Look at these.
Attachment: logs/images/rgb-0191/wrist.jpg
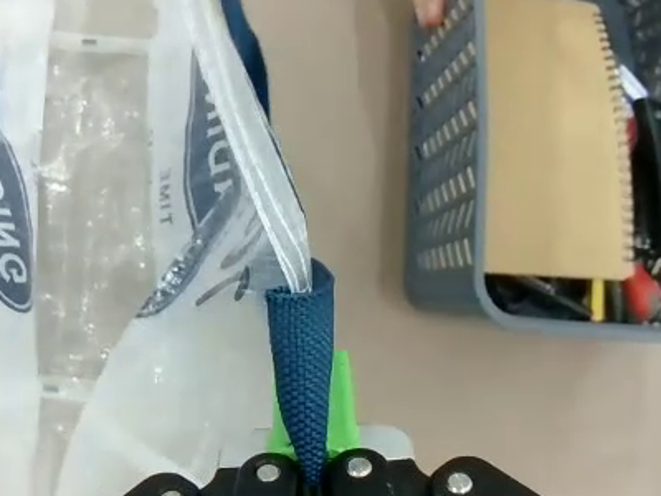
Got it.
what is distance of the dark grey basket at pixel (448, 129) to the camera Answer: About 305 millimeters.
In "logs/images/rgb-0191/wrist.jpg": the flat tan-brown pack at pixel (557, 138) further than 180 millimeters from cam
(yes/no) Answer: Yes.
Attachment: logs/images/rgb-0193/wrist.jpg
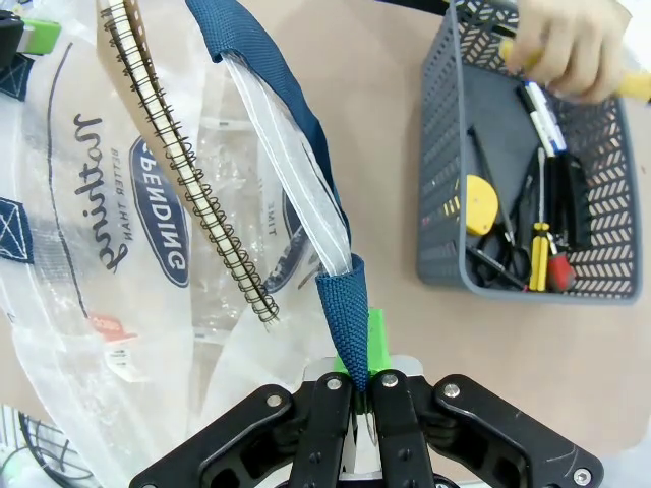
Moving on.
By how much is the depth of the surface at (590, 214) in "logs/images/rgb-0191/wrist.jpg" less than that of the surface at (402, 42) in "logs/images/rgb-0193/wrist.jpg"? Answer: 62 millimeters.
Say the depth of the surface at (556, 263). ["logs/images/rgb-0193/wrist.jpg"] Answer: About 339 millimeters.
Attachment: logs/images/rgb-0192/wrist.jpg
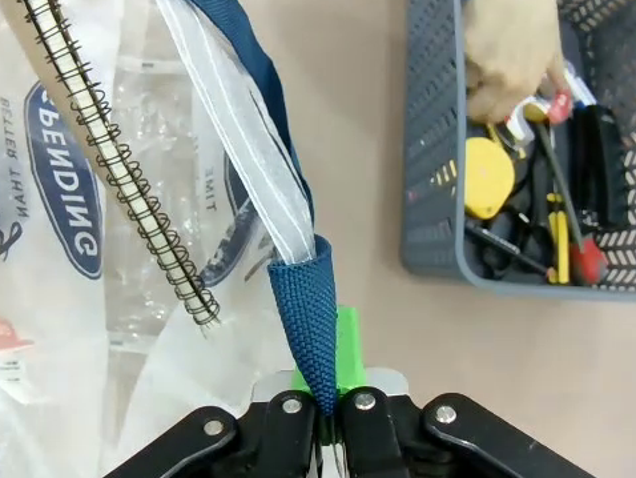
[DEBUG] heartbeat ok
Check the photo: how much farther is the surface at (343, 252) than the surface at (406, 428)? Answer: About 266 millimeters.
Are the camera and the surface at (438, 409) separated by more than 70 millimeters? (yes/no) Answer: Yes.
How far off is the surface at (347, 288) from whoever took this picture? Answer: About 367 millimeters.
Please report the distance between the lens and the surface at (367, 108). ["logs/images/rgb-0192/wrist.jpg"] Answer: About 387 millimeters.
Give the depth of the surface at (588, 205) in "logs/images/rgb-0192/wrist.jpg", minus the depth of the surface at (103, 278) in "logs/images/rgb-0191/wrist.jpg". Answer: 54 millimeters.
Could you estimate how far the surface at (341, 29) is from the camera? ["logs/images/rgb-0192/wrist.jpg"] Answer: About 389 millimeters.
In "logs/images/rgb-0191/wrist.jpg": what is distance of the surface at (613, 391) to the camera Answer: About 410 millimeters.
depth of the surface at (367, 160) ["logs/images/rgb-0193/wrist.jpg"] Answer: About 377 millimeters.
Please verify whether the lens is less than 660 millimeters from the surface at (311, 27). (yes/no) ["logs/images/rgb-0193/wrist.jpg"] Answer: Yes.
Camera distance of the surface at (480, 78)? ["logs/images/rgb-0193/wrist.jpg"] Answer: About 389 millimeters.
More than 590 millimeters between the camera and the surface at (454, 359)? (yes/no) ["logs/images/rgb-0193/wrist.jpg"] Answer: No.
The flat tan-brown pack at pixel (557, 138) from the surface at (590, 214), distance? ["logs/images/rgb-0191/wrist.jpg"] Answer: About 50 millimeters.
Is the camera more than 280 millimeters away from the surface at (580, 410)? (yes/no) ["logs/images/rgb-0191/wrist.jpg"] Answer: Yes.
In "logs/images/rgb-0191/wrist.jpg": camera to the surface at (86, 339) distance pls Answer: About 310 millimeters.
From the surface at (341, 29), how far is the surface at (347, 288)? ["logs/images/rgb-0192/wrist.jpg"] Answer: About 218 millimeters.
